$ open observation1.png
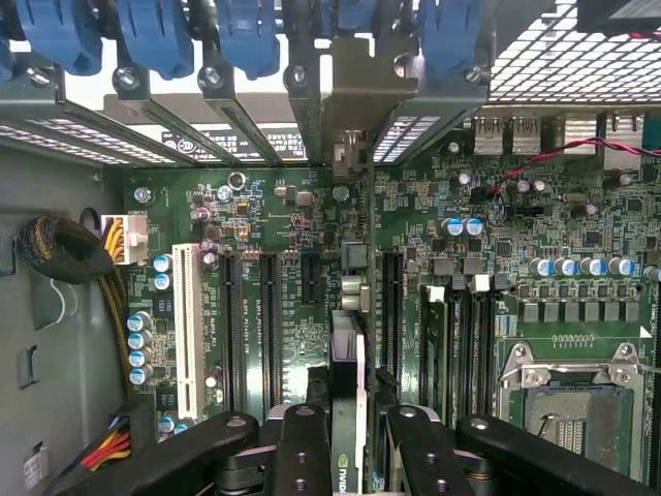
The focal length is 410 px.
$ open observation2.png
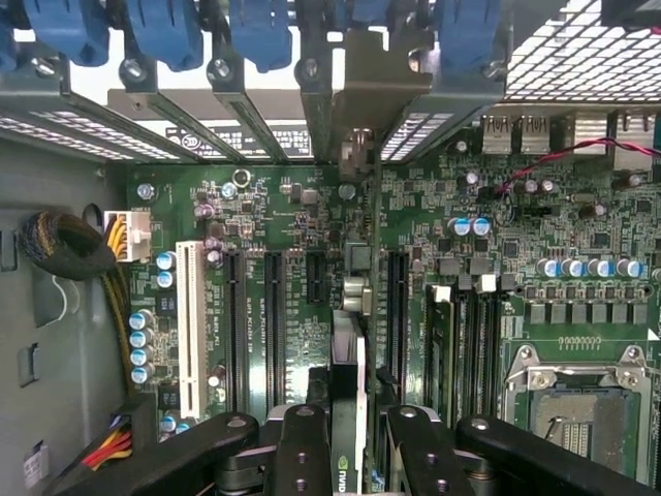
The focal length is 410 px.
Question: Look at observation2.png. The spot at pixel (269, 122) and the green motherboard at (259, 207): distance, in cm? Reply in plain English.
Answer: As the crow flies, the spot at pixel (269, 122) to the green motherboard at (259, 207) is 8.0 cm.

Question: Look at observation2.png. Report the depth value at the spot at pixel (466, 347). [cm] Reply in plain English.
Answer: Looking through the camera, the spot at pixel (466, 347) is about 20.6 cm away.

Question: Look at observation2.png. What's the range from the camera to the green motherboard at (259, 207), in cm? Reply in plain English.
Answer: The distance between the camera and the green motherboard at (259, 207) comes out to 20.4 cm.

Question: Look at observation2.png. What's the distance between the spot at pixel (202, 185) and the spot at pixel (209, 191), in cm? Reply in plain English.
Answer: The spot at pixel (209, 191) lies at a distance from the spot at pixel (202, 185) of about 0.4 cm.

